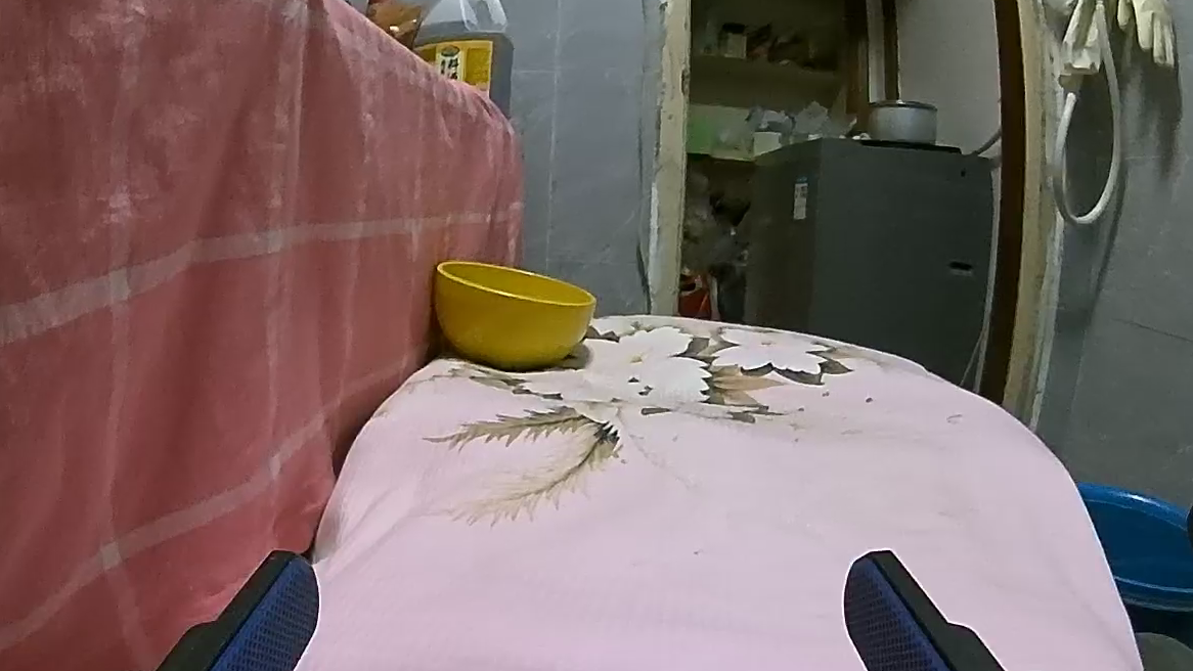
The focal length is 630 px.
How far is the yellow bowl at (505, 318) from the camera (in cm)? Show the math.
Physical size ≈ 12.0 cm
Opposite edges: (435, 303), (583, 334)
Size in the image = √((583 − 435)² + (334 − 303)²) = 151 px
Distance = focal length × physical size / size in the image = 630 × 12.0 / 151 = 50.1 cm
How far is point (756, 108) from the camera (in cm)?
211.4
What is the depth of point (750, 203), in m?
1.695
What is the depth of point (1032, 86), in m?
0.833
